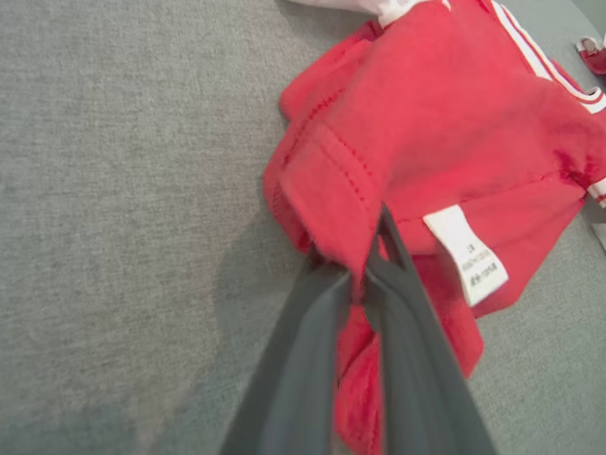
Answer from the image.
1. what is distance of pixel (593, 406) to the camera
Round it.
23 centimetres
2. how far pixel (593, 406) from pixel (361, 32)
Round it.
26 centimetres
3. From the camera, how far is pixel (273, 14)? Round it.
20 centimetres
